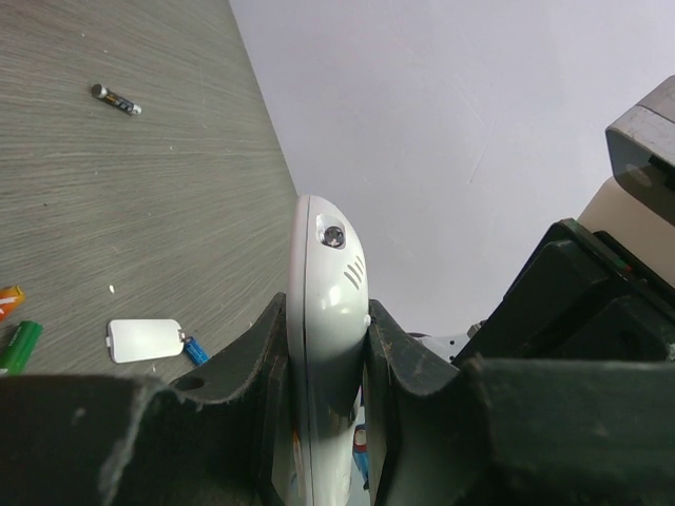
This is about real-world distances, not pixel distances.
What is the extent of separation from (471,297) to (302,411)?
745mm

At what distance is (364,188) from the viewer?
76.8 cm

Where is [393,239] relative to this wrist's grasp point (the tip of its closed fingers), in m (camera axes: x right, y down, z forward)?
(0.108, -0.047, 0.635)

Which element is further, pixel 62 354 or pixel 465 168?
pixel 465 168

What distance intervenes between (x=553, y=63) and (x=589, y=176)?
0.20 metres

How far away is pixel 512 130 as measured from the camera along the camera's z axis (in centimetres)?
71.6

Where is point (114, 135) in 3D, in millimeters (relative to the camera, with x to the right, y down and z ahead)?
(-172, -92, 315)

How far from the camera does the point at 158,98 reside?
0.39m

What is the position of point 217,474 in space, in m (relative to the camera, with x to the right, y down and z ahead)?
(-0.016, 0.030, 0.056)

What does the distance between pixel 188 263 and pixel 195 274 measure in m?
0.01

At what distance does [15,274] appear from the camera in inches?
8.24

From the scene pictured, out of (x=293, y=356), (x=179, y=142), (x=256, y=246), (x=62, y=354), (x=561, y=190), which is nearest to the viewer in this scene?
(x=293, y=356)

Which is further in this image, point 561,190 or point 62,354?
point 561,190

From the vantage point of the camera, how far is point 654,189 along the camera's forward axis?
0.436ft

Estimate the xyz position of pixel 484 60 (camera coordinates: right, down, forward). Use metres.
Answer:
(0.248, -0.330, 0.697)

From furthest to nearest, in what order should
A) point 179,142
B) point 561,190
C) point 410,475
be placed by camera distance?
1. point 561,190
2. point 179,142
3. point 410,475

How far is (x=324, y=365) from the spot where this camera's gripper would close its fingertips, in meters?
0.06

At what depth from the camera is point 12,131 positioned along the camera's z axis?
23.2cm

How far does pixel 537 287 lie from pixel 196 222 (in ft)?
1.05

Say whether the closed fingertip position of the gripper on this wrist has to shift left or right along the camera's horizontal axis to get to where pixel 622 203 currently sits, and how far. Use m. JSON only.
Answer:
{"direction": "right", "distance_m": 0.106}

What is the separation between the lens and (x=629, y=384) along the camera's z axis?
0.110 feet

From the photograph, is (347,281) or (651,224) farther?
(651,224)

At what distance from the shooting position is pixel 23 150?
0.24m

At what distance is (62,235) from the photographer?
243 millimetres

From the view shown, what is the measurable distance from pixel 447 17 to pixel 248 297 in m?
0.58

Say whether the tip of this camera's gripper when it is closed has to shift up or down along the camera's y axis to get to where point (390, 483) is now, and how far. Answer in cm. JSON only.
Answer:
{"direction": "down", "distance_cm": 2.3}
